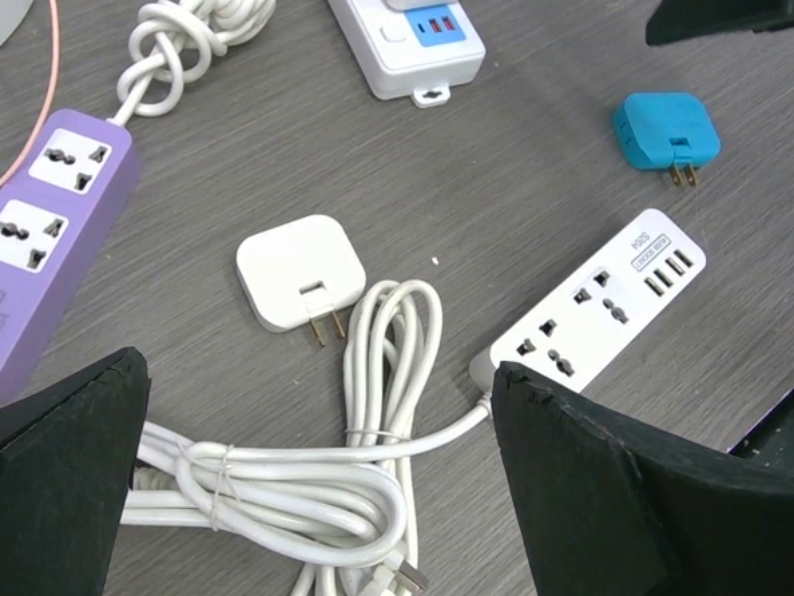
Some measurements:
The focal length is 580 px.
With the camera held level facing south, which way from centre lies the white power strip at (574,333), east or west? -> west
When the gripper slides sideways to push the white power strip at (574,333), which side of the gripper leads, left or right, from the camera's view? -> right
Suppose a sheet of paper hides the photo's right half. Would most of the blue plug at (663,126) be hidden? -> yes
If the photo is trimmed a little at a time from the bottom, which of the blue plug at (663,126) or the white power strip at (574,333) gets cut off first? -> the white power strip
